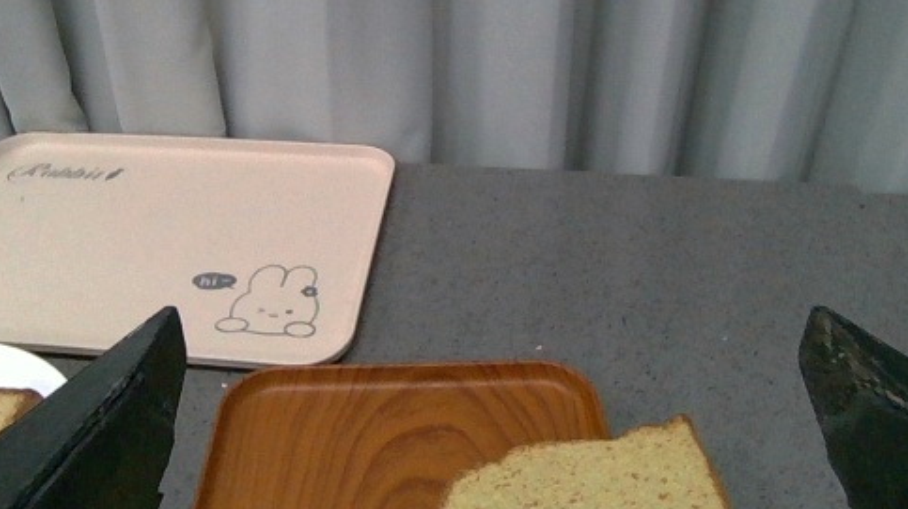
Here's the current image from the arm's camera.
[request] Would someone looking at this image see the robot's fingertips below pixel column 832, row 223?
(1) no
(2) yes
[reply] 2
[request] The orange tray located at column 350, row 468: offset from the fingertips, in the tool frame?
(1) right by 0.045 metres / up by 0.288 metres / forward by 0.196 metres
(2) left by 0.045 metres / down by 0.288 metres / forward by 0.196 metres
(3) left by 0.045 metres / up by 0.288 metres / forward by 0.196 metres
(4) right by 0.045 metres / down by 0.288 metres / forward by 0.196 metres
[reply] 2
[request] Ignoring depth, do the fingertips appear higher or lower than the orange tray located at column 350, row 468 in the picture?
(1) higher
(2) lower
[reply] 1
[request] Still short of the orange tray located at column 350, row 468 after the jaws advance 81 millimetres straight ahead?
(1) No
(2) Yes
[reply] 2
